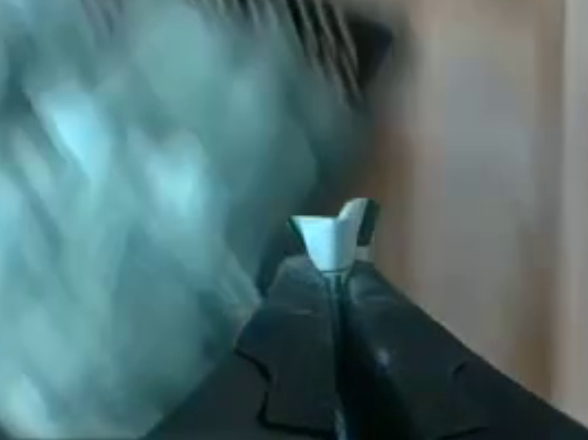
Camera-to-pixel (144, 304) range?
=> Approximately 0.183m.
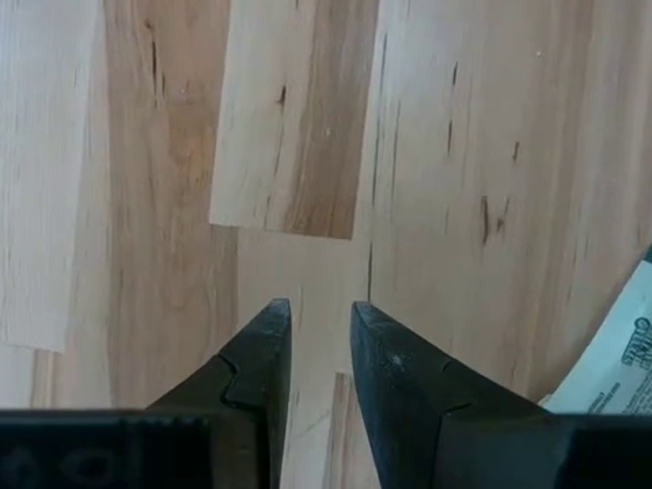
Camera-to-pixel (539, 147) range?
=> Approximately 0.127m.
